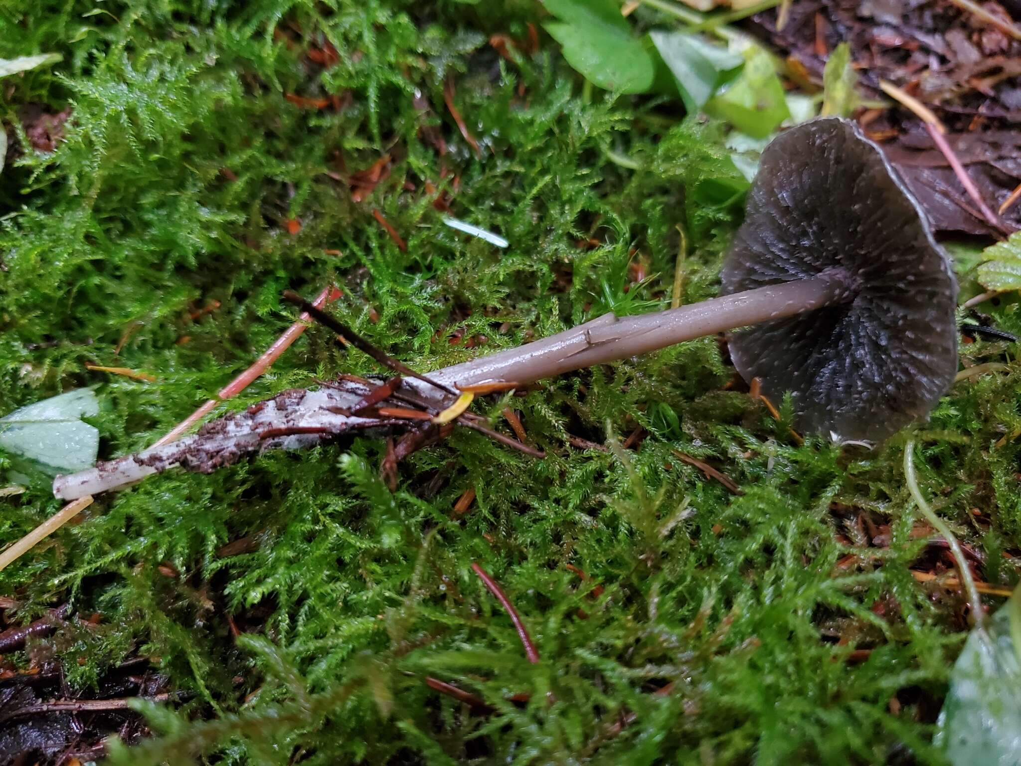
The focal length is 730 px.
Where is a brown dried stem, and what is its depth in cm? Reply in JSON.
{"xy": [509, 612], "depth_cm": 8.0}
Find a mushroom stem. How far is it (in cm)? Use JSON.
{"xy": [500, 367], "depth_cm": 9.2}
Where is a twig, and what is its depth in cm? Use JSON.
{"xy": [178, 429], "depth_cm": 9.6}
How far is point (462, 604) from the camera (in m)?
0.083
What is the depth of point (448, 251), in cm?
11.4
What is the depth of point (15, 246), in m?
0.104
